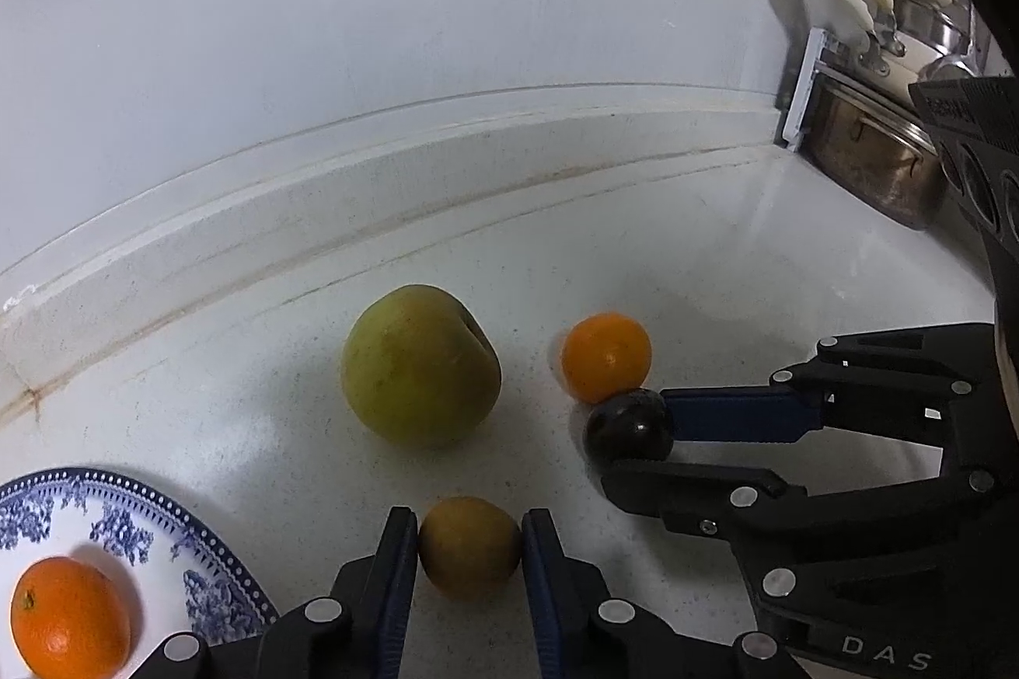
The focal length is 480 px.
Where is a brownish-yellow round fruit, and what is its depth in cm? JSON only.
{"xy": [467, 541], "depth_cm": 11.1}
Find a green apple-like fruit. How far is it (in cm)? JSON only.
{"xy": [420, 369], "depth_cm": 12.7}
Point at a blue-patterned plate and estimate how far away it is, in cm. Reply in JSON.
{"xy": [178, 579], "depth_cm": 11.3}
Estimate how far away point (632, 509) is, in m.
0.14
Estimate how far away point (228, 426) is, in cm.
16.1
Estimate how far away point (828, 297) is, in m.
0.23
